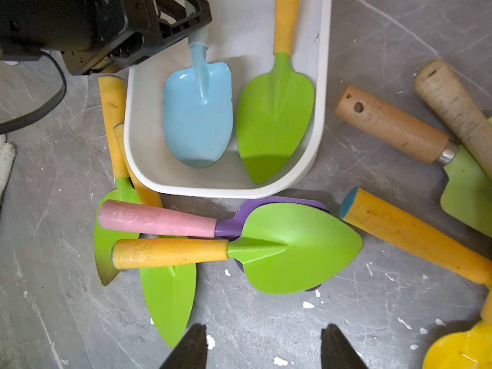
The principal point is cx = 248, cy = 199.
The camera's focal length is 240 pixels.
(1) Starting at the gripper's fingertips, how far do you go along each camera axis (x right, y down, z forward) to get to the green shovel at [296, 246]? Answer in centimeters as x, y, z.
Solution: [3.4, -1.4, 11.1]
